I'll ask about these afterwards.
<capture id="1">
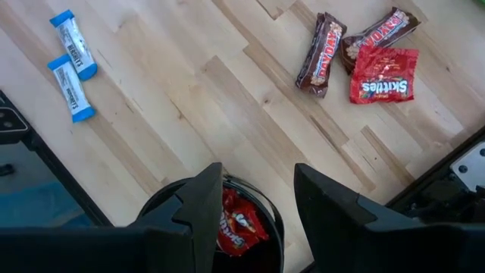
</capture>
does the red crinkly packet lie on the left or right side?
right
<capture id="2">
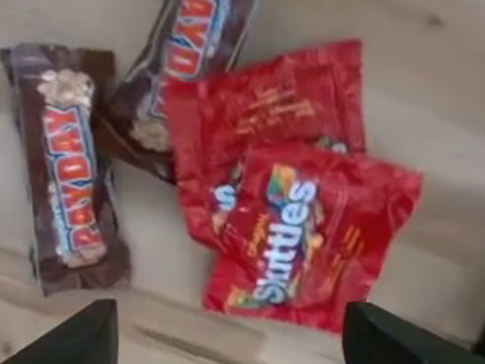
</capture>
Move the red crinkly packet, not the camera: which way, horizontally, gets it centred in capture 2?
left
